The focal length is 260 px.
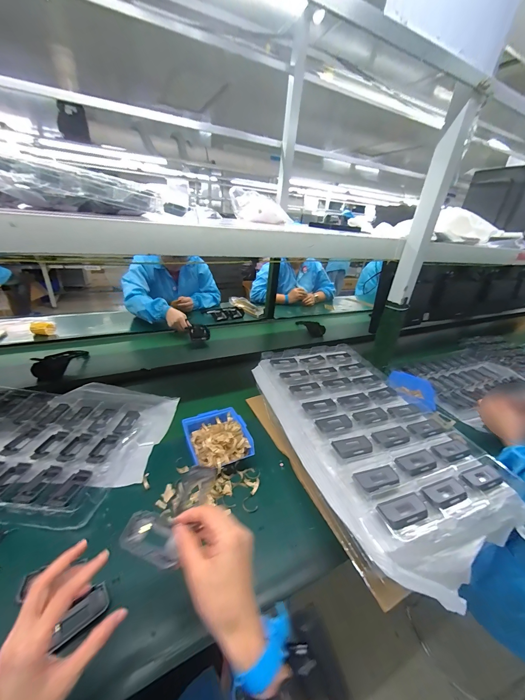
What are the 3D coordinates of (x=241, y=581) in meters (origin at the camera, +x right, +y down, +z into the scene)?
(-0.021, 0.232, 0.266)

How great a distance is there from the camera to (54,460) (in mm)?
536

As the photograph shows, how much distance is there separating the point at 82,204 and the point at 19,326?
36.94 inches

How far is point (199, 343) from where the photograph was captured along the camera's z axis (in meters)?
1.076

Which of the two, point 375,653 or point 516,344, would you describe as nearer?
point 375,653

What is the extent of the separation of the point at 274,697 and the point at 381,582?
244mm

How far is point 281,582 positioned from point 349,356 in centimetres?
55.2

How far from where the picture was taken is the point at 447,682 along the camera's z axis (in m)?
0.798

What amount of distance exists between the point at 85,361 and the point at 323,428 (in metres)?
0.847

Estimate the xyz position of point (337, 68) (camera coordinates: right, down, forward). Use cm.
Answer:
(31.6, -118.4, 111.2)

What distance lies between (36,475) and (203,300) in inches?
42.97

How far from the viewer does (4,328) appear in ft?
3.600

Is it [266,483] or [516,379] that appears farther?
[516,379]

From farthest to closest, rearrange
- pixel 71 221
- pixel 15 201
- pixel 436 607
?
1. pixel 436 607
2. pixel 15 201
3. pixel 71 221

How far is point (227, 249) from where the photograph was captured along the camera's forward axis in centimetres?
48.0

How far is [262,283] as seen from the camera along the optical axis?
5.348ft

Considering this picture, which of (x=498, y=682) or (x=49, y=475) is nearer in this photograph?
(x=49, y=475)

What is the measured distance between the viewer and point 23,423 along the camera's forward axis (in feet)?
2.020

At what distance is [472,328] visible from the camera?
5.609 ft

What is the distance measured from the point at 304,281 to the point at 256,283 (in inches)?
14.08

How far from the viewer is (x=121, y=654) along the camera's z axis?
1.054 feet

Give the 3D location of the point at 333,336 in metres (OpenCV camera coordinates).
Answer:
(0.343, -0.062, 1.268)

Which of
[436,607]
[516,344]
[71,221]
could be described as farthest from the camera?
[516,344]
